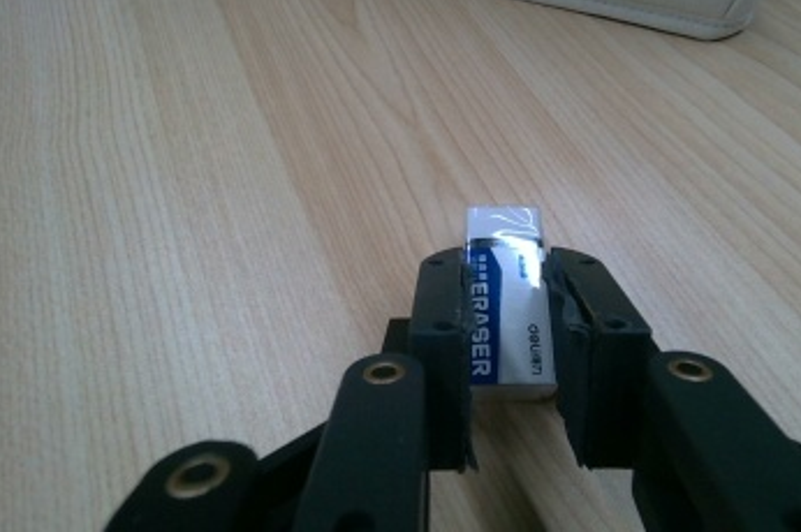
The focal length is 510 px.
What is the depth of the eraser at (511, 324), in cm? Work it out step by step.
Actual size ≈ 3.6 cm
Edge pixels: (507, 208), (514, 399)
Size in pixels = √((514 - 507)² + (399 - 208)²) = 191 px
Distance from the camera = focal length · actual size / size in pixels = 510 · 3.6 / 191 = 9.6 cm
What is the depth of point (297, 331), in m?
0.113
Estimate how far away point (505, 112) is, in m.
0.150
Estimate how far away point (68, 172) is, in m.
0.136
